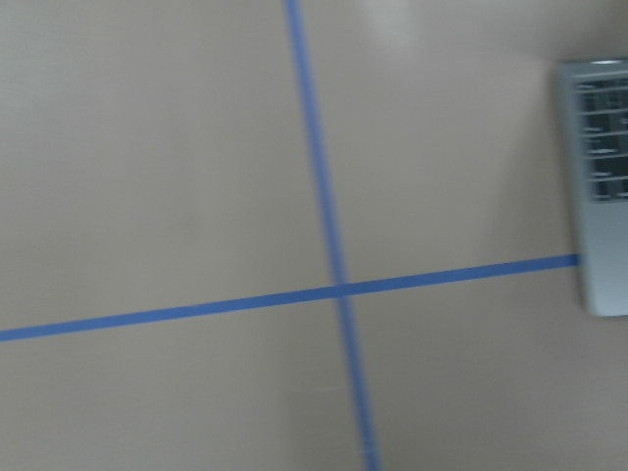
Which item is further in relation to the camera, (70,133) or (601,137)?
(70,133)

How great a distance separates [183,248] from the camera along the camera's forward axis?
0.410m

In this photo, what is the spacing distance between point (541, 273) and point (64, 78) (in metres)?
0.463

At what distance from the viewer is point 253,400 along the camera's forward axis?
0.400m

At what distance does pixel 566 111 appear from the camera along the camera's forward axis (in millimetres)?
381

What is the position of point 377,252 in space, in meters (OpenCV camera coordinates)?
(0.055, 0.013, 0.395)

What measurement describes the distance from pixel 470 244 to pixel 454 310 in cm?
5.8

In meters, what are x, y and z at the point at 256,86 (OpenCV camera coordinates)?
(-0.052, -0.135, 0.410)

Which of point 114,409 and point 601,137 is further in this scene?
point 114,409

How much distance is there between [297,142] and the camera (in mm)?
405

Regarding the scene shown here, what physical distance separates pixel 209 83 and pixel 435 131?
206 millimetres

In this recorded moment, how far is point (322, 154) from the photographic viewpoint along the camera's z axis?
1.320 feet

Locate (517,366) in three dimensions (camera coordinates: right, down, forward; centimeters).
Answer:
(17.1, 10.8, 38.2)

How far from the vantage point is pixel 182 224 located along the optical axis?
411mm

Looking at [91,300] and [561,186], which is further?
[91,300]

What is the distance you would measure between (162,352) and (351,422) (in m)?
0.178

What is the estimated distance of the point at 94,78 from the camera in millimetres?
423

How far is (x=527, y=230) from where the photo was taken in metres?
0.385

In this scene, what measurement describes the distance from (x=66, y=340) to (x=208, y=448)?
0.163 meters

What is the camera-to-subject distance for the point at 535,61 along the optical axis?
38.9 centimetres

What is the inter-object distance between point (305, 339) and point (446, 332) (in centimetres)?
12.1
